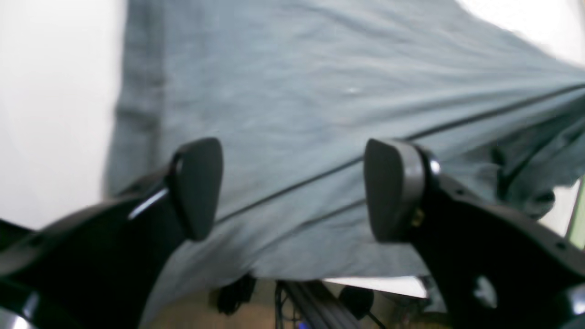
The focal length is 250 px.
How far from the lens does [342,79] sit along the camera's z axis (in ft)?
0.872

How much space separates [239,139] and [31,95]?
0.502ft

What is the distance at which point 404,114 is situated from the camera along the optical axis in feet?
0.963

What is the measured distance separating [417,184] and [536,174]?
0.415m

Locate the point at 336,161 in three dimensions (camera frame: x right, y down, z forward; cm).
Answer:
(4.1, -0.5, 26.3)

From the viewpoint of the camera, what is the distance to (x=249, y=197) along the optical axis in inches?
9.27

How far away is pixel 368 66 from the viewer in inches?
10.92

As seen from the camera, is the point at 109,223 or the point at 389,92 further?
the point at 389,92

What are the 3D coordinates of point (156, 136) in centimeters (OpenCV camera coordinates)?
(-11.9, -2.6, 20.9)

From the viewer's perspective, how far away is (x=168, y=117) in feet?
0.695

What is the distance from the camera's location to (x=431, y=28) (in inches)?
12.09

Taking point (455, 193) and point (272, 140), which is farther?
point (272, 140)

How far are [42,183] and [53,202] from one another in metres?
0.016

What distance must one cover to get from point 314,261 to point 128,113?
225 millimetres

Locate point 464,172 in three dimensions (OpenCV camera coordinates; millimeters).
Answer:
(223, 8, 331)

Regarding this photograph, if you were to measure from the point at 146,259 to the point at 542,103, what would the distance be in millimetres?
464

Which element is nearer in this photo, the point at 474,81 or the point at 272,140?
the point at 272,140

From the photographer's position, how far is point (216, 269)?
227 mm

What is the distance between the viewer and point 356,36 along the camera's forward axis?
0.882 ft

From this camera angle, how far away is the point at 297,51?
0.247m

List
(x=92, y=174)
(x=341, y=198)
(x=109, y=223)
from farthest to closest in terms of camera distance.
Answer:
(x=341, y=198) → (x=92, y=174) → (x=109, y=223)

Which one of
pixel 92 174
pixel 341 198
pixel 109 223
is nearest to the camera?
pixel 109 223

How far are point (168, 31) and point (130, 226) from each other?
20.2 centimetres
